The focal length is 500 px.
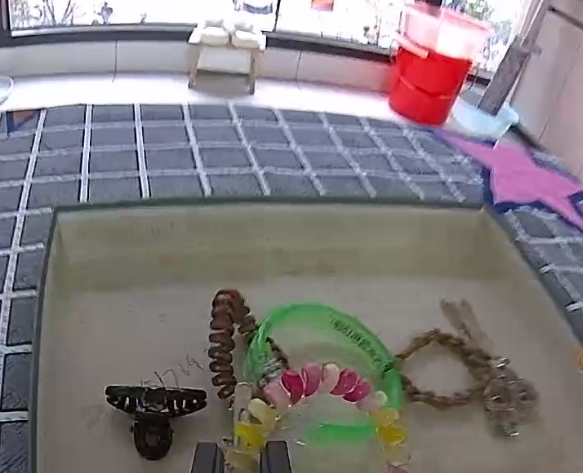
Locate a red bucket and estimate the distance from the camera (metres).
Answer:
[433,68], 1.800 metres

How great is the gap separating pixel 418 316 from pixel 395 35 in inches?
75.82

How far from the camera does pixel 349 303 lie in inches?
11.19

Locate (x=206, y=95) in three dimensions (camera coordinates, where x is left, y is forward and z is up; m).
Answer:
(0.303, 1.824, 0.535)

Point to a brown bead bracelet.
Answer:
(224, 333)

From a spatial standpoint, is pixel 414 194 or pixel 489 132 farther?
pixel 489 132

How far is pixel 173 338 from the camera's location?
0.241 metres

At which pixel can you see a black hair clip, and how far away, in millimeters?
(151, 408), 189 millimeters

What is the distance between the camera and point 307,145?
1.418ft

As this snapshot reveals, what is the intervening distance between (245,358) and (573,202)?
0.432 meters

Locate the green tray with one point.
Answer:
(498,236)

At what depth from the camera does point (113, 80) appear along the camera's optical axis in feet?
6.050

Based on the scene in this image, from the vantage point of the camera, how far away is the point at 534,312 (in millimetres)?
299

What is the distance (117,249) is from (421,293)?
185 millimetres

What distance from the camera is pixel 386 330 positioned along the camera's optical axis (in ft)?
0.901

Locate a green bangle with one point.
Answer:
(363, 333)

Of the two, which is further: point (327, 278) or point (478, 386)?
point (327, 278)

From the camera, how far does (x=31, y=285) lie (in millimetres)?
253

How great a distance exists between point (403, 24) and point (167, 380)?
1.954m

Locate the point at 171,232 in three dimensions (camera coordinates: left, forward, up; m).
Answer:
(0.068, 0.283, 0.003)

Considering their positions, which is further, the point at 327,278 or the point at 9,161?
the point at 9,161

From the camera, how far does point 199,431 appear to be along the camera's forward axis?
0.666 feet
